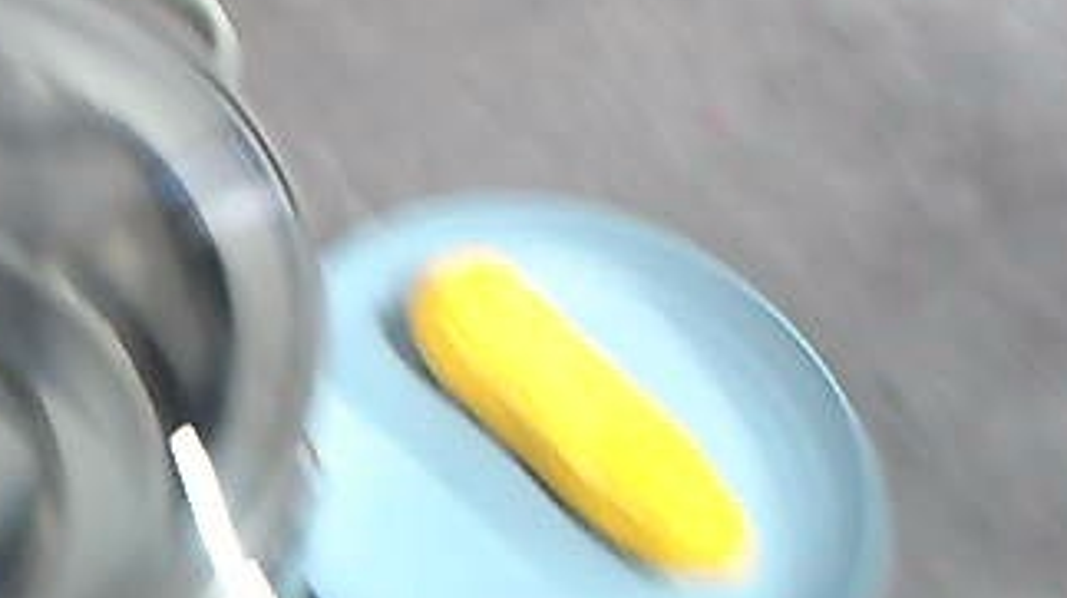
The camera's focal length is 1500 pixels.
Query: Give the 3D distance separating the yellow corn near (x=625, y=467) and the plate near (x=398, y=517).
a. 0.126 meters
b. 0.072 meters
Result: b
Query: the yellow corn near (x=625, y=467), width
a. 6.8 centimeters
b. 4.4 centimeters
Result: b
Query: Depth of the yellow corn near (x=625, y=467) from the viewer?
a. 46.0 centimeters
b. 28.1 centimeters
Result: a
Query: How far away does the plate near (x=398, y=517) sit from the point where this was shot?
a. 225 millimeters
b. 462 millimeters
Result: b
